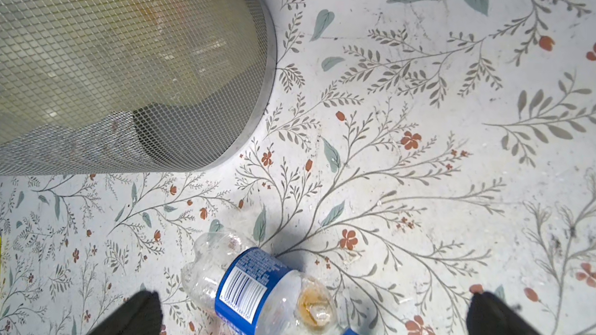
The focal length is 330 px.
Is the gap between the fingertips and the blue label at <255, 272> smaller than 0.4 metres?
=> Yes.
In which lateral direction, left or right, does the blue-labelled bottle at <278, 307> sit relative to the gripper?
=> Left.
How deep is the blue-labelled bottle at <278, 307> relative to the fingertips, in the gripper's pointing direction? [meters]
=> 0.088 metres.
